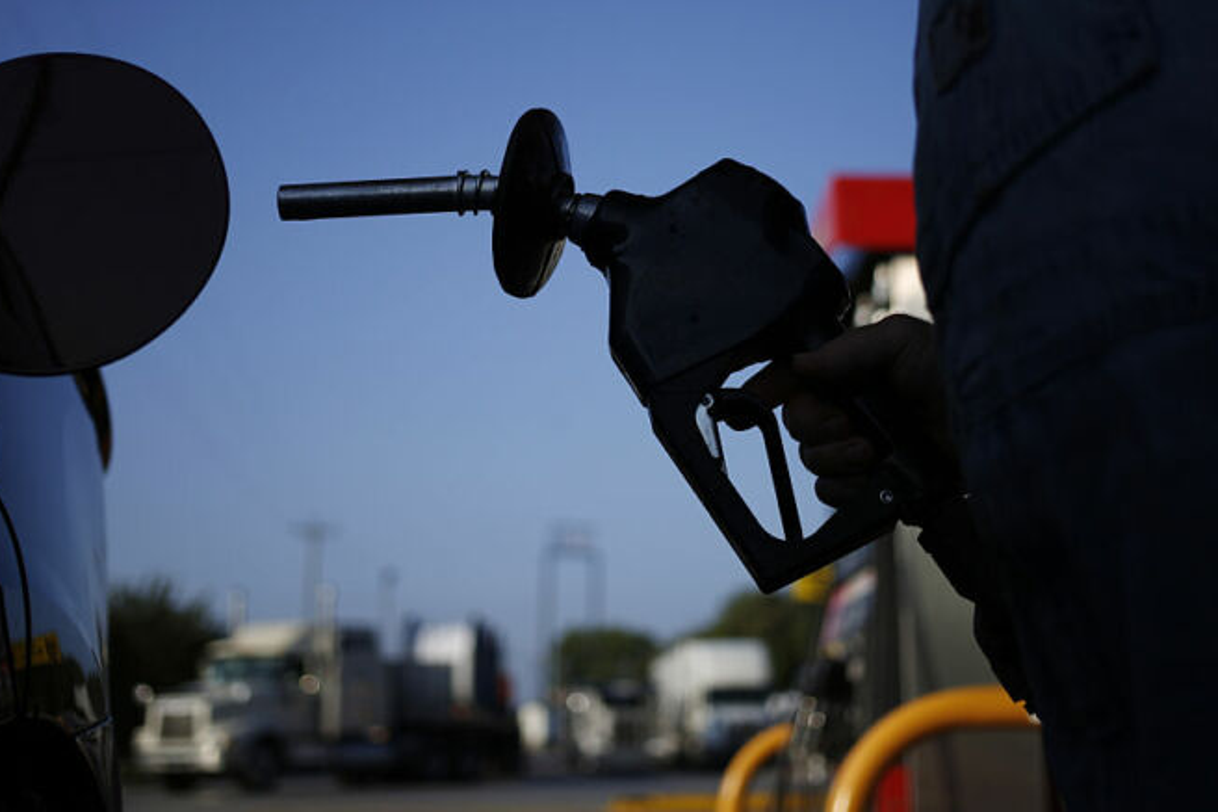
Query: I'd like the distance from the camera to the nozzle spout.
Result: It's about 4.3 ft away.
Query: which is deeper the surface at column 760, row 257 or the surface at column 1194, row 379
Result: The surface at column 760, row 257 is more distant.
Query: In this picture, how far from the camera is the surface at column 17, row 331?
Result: It's about 4.2 ft away.
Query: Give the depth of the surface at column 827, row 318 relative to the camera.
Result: It's about 4.1 ft away.
